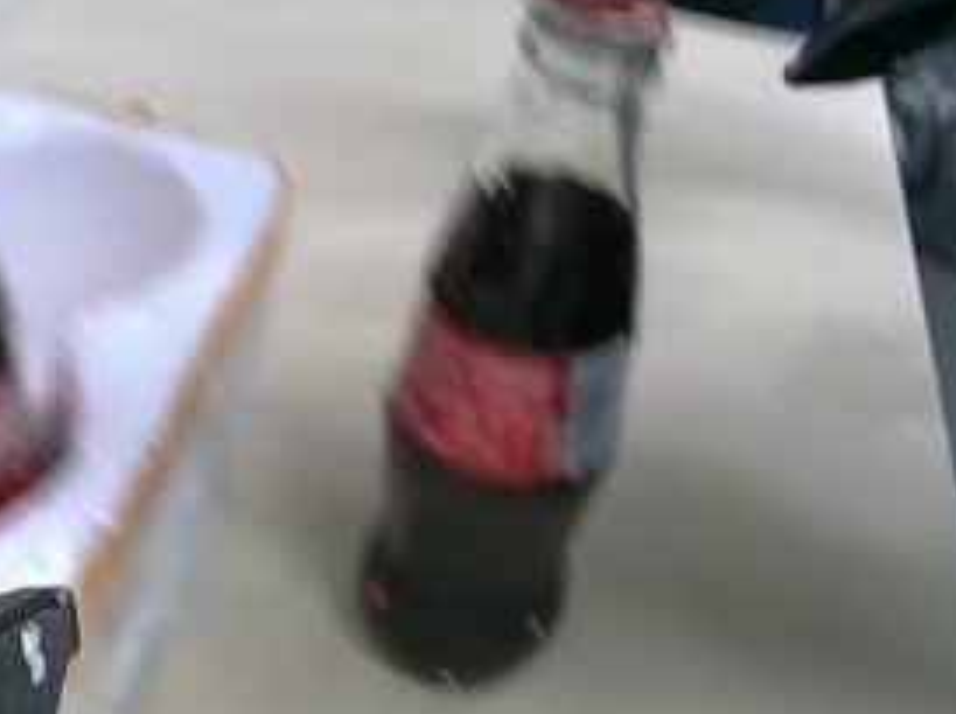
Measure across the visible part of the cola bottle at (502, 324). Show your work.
True size ≈ 4.5 cm
Edge pixels: (423, 312), (631, 344)
Size in the image = sqrt((631 - 423)^2 + (344 - 312)^2) = 210 px
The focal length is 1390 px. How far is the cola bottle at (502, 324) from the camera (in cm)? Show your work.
Depth = focal length * true size / size in the image = 1390 * 4.5 / 210 = 29.8 cm
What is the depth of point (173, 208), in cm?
31.5
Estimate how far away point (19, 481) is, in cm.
24.5
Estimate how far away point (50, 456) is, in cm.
25.3
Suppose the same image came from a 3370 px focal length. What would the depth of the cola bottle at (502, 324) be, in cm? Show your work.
Depth = focal length * true size / size in the image = 3370 * 4.5 / 210 = 72.2 cm
